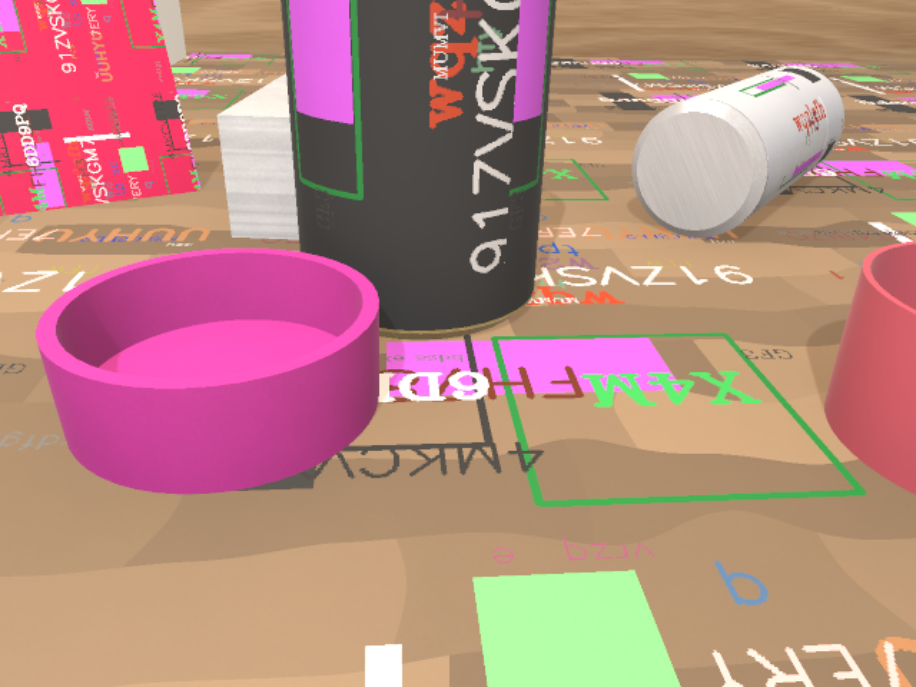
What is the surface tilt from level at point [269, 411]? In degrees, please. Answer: approx. 89 deg
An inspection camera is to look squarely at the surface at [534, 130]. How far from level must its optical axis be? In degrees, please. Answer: approx. 0 deg
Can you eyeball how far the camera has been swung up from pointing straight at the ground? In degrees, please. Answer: approx. 62 deg
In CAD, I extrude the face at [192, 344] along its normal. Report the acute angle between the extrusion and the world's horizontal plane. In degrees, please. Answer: approx. 90 deg
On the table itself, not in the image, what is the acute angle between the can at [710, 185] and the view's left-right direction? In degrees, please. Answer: approx. 54 deg
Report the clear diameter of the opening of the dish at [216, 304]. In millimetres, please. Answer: approx. 67 mm
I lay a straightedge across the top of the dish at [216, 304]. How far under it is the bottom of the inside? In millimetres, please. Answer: approx. 20 mm
